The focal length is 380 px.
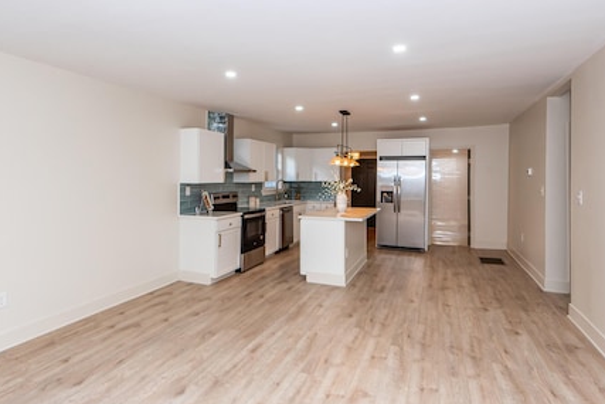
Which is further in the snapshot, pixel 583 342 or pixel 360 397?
pixel 583 342

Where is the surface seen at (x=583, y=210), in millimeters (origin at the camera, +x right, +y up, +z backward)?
(2555, -77, -3411)

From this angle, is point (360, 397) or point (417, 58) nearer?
point (360, 397)

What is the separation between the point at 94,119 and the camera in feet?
12.9

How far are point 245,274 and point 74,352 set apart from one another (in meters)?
2.65

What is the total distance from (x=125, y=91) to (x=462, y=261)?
554 cm

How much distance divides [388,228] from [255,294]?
3691 millimetres

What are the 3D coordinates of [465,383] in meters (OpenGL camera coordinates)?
(1.11, -1.24, -2.58)

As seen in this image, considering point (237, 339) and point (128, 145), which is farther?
point (128, 145)

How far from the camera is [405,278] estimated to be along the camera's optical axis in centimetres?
533

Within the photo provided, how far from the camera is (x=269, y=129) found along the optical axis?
310 inches

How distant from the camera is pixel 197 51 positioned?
307 cm

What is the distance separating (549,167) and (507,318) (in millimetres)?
1956

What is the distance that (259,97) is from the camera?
477 centimetres

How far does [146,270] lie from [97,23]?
300 cm

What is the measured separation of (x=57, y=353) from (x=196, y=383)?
1.33 metres

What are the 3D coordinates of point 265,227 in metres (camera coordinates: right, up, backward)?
(-0.61, -0.43, -6.42)

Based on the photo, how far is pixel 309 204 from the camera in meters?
8.30

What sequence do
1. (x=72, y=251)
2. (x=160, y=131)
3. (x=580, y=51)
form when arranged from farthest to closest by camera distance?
(x=160, y=131) → (x=72, y=251) → (x=580, y=51)

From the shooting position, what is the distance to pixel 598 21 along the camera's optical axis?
2460 millimetres

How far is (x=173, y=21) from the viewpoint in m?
2.50

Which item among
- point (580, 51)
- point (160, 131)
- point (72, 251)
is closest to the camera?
point (580, 51)

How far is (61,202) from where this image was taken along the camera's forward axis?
12.0ft
